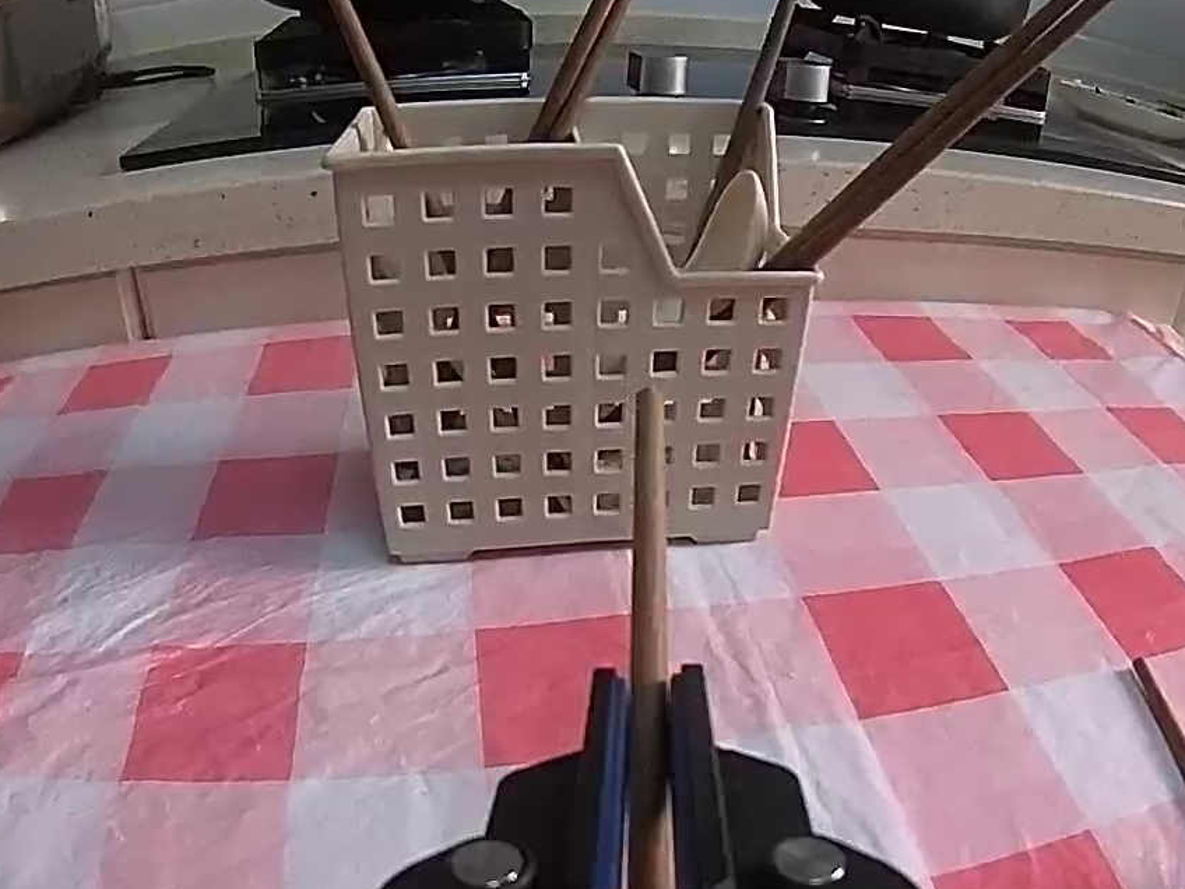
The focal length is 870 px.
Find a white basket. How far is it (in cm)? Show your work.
Position in the image: (577, 364)
Edge pixels: (352, 336), (806, 308)
Size in the image = sqrt((806 - 352)^2 + (336 - 308)^2) = 455 px
True size ≈ 14.1 cm
Distance from the camera = focal length * true size / size in the image = 870 * 14.1 / 455 = 27.0 cm
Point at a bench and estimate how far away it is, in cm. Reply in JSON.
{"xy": [95, 713], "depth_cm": 22.9}
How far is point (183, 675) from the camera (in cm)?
24.9
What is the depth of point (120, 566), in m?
0.288
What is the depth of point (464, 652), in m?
0.269
